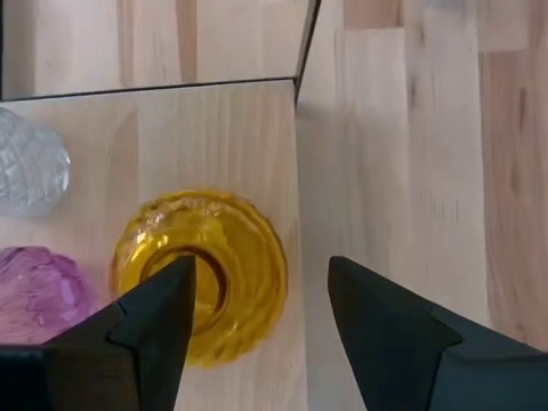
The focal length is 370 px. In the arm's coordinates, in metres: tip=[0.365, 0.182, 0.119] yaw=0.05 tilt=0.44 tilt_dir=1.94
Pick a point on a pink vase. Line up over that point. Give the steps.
Pink vase: pixel (2, 298)
Going straight down, the gripper lands at: (269, 270)
Gap right in the image ~ -0.105 m
Gap up in the image ~ -0.014 m
Image right, in the arm's axes = (cos(yaw), sin(yaw)) = (cos(0.05), sin(0.05)) = (0.999, 0.050)
Image up, in the arm's axes = (-sin(yaw), cos(yaw)) = (-0.050, 0.999)
Move = gap right * image right + gap up * image up = -0.105 * (0.999, 0.050) + (-0.014) * (-0.050, 0.999) = (-0.104, -0.019) m
Goal = tip + move = (0.365, 0.182) + (-0.104, -0.019) = (0.261, 0.163) m
Distance to move = sqrt((-0.104)**2 + (-0.019)**2) = 0.106 m
Lined up before the move (within 0.02 m)? 0.106 >= 0.02, so no
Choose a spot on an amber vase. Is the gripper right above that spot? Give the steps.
Amber vase: pixel (243, 284)
Going straight down, the gripper lands at: (269, 270)
Gap right in the image ~ -0.008 m
Gap up in the image ~ -0.005 m
Image right, in the arm's axes = (cos(yaw), sin(yaw)) = (cos(0.05), sin(0.05)) = (0.999, 0.050)
Image up, in the arm's axes = (-sin(yaw), cos(yaw)) = (-0.050, 0.999)
Move = gap right * image right + gap up * image up = -0.008 * (0.999, 0.050) + (-0.005) * (-0.050, 0.999) = (-0.008, -0.005) m
Goal = tip + move = (0.365, 0.182) + (-0.008, -0.005) = (0.357, 0.177) m
Distance to move = sqrt((-0.008)**2 + (-0.005)**2) = 0.009 m
Lined up (within 0.02 m)? 0.009 < 0.02, so yes
